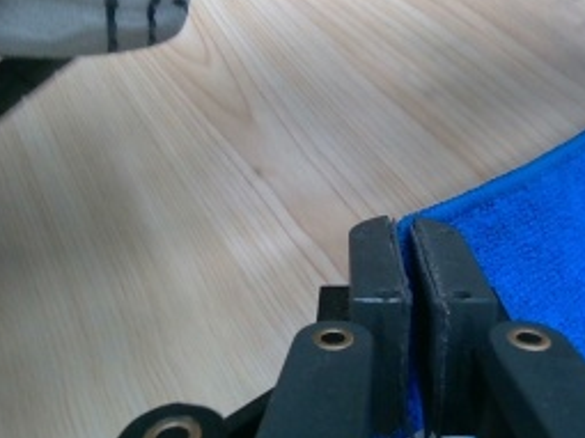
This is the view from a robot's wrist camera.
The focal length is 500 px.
From this vantage point, how far off is point (209,10)? -> 0.251 m
From this vantage point, how far off is point (469,342)? -> 0.073 m
From this vantage point, how far off is point (203,26)? -> 0.243 m
From this vantage point, how far off is point (418,285)? -> 0.088 m
From this vantage point, how far off is point (21,269)? -> 0.170 m
From this vantage point, how far off is point (287,3)? -> 0.251 m
